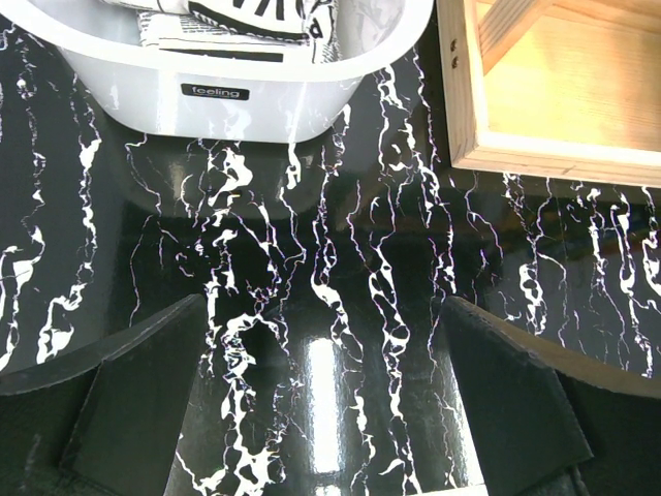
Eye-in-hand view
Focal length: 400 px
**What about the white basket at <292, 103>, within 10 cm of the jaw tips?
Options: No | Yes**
No

